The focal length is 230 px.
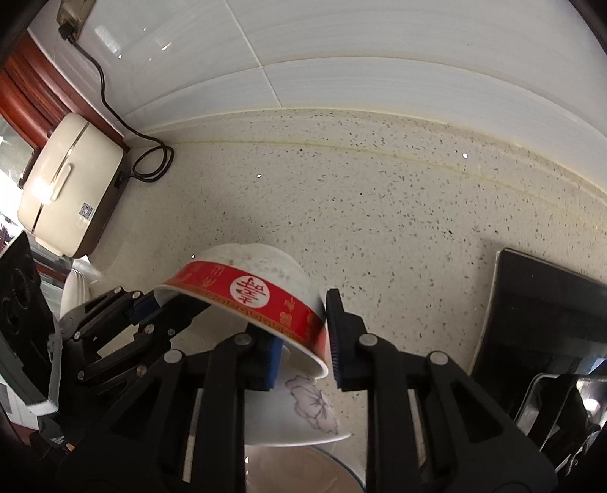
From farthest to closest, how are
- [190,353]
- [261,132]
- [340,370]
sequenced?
[261,132] → [190,353] → [340,370]

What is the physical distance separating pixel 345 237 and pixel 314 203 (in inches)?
1.73

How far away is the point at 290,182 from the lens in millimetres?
221

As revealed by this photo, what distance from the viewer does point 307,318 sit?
0.10 meters

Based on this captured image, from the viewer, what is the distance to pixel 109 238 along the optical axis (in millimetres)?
326

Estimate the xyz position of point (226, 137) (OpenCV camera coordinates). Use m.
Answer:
(-0.111, -0.145, 0.293)

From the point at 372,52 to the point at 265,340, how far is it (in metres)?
0.20

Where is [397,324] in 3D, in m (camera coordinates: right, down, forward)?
(0.061, 0.057, 0.144)

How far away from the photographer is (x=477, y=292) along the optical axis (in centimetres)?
13.1

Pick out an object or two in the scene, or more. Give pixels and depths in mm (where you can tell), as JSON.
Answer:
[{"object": "red-banded bowl", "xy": [258, 292], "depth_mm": 87}, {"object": "purple flower", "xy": [303, 413]}, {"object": "cream appliance", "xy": [68, 182]}, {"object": "speckled cream counter", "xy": [379, 212], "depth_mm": 180}, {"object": "black dish rack", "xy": [557, 414]}, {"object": "black cord", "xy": [151, 163]}]

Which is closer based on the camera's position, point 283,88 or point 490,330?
point 490,330

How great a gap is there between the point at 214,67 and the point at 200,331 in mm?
272

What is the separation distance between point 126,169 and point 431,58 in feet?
1.76

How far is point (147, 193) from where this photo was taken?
0.32 metres

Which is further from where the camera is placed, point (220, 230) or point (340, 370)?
point (220, 230)

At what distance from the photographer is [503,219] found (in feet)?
0.46

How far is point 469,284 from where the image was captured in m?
0.14

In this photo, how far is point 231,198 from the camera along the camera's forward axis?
9.47 inches
